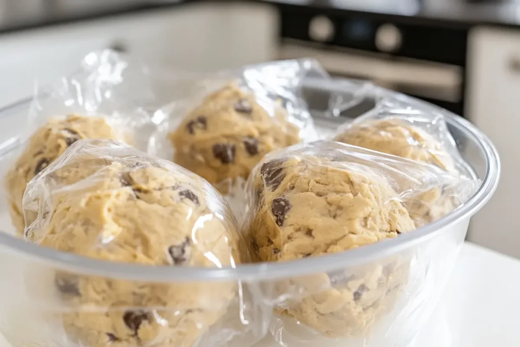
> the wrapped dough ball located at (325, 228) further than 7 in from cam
Yes
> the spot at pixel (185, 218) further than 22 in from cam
No
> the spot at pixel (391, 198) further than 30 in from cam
No
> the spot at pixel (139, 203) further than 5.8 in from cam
Yes
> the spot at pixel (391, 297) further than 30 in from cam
No
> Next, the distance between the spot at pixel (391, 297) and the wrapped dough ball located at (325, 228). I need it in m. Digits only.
0.043
